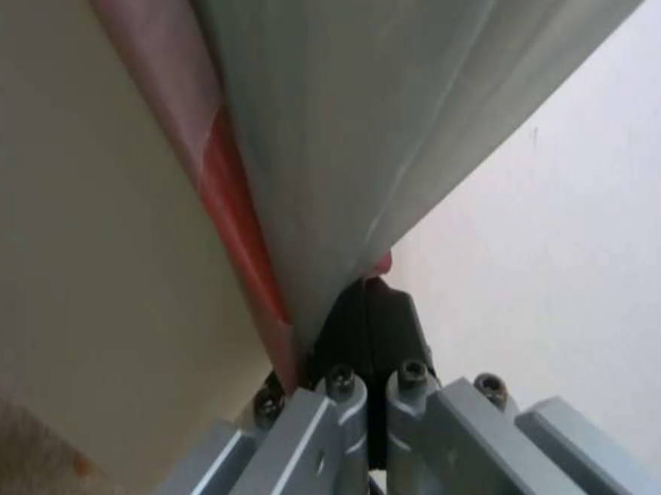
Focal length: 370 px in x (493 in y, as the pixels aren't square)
How far does the camera sit from the spot at [603, 182], in millimetres?
About 533 millimeters
Kindly provide the distance between the spot at [632, 405] and the spot at [496, 291]. [millimetres]
About 236 millimeters
Tell me the distance from the viewpoint to the spot at [650, 254]. [millimetres]
About 526 millimeters
How far away from the viewer does the spot at [587, 280] sit, in millimetres?
About 549 millimeters
How far away does the spot at [632, 405] sit from the point where this was shot, in millimetres?
About 551 millimeters
Looking at this photo, what's the depth of the spot at [478, 221], in millimetres?
About 579 millimeters
